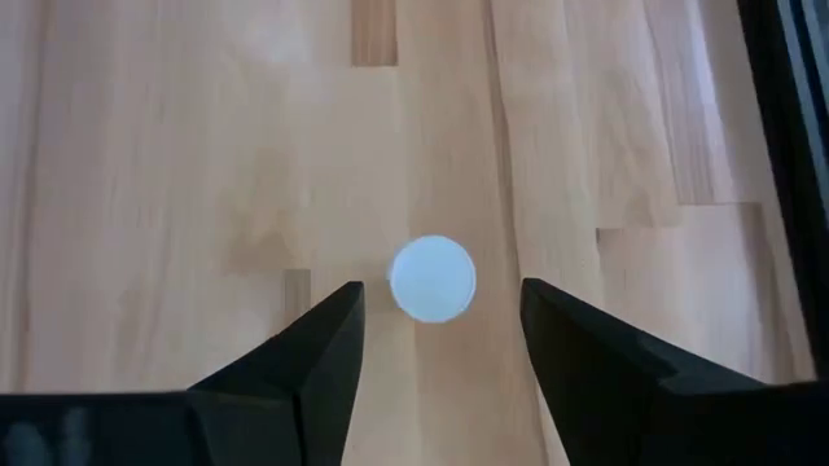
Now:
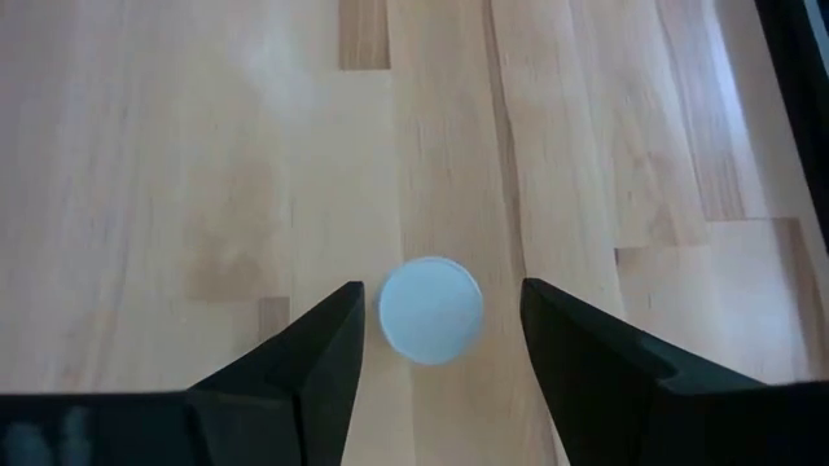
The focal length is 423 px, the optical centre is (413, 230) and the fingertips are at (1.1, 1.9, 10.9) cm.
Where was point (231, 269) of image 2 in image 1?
[259, 246]
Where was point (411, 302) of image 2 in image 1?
[416, 272]
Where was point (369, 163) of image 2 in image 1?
[379, 153]
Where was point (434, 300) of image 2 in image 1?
[434, 272]
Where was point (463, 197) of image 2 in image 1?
[461, 183]
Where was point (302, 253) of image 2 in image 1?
[321, 232]
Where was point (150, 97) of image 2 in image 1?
[182, 92]
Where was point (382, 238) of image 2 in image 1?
[390, 220]
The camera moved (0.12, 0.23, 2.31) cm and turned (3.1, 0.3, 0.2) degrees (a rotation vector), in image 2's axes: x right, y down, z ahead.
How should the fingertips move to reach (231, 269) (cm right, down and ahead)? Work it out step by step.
In image 1: (259, 246)
Lens distortion: small
Without the rotation = (259, 246) rotated by (-3.1, -0.3, -0.2) degrees = (256, 270)
Disparity in x = 256 - 231 = 25 px
Pixels from centre = 256 - 413 = -157 px
Depth = (focal length * move right - pixels from centre * move ahead) / disparity = (423 * 0.12 - (-157) * 2.31) / 25 = (50.76 - (-362.67)) / 25 = 413.43 / 25 = 16.5 cm
Right of the camera = (x - centre x) * depth / focal length = (231 - 413) * 16.5 / 423 = -7.1 cm
Down from the camera = (y - centre y) * depth / focal length = (269 - 230) * 16.5 / 423 = 1.5 cm
From the fingertips = (right, down, depth) - fingertips = (-7.1, 1.5, 16.5) - (1.1, 1.9, 10.9) = (-8.2, -0.4, 5.6) cm
Would the fingertips close on that exact spot? no
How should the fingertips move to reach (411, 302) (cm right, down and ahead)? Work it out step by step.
In image 1: (416, 272)
Lens distortion: small
Without the rotation = (416, 272) rotated by (-3.1, -0.3, -0.2) degrees = (414, 295)
Disparity in y = 295 - 302 = -7 px, too small to triangulate
Estimated depth ~ 10.2 cm
Right of the camera = (x - centre x) * depth / focal length = (411 - 413) * 10.2 / 423 = 0.0 cm
Down from the camera = (y - centre y) * depth / focal length = (302 - 230) * 10.2 / 423 = 1.7 cm
From the fingertips = (right, down, depth) - fingertips = (0.0, 1.7, 10.2) - (1.1, 1.9, 10.9) = (-1.1, -0.2, -0.7) cm
Would the fingertips close on that exact spot? yes
